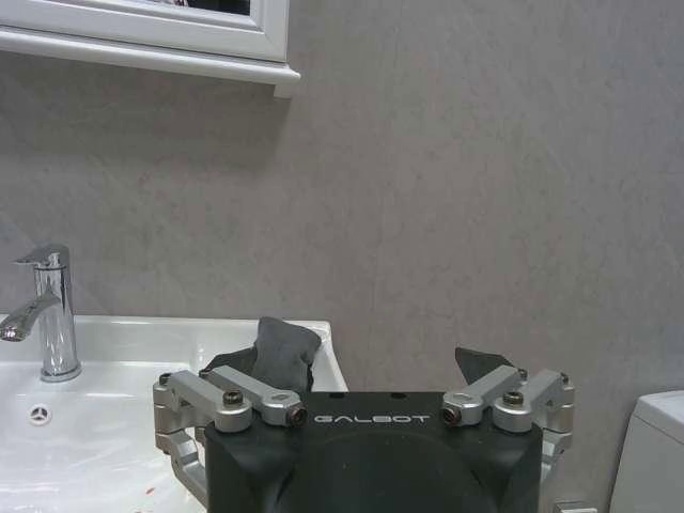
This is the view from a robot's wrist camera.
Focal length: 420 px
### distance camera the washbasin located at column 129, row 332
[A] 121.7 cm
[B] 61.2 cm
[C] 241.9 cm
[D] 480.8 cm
B

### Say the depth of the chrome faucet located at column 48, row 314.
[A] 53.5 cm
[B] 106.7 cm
A

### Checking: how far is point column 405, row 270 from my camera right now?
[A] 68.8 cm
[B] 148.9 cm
A

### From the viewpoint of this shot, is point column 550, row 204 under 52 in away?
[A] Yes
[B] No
A

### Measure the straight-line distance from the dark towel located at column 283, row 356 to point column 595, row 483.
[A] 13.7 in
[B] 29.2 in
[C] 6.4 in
B

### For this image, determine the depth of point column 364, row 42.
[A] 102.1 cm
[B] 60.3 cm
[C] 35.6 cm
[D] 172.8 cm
B

